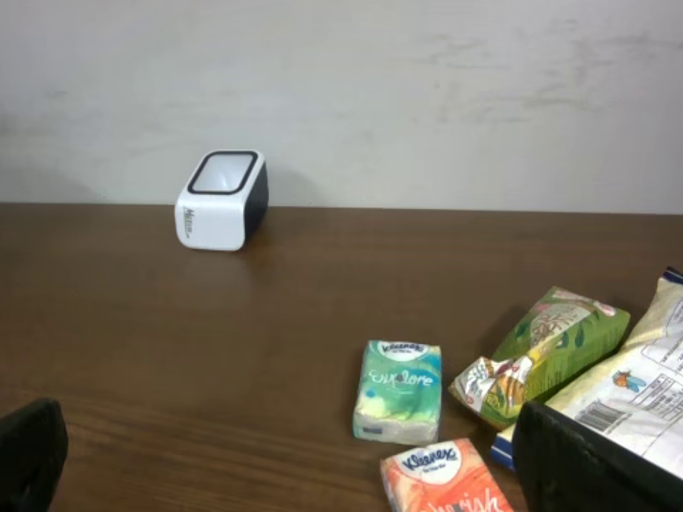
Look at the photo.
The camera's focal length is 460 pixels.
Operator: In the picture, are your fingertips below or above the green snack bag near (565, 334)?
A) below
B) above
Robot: A
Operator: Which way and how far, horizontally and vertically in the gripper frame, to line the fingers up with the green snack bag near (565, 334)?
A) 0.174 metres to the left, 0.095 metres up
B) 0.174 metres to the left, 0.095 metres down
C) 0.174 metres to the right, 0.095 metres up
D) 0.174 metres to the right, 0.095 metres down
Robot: D
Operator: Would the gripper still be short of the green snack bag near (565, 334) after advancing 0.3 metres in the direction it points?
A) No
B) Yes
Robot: A
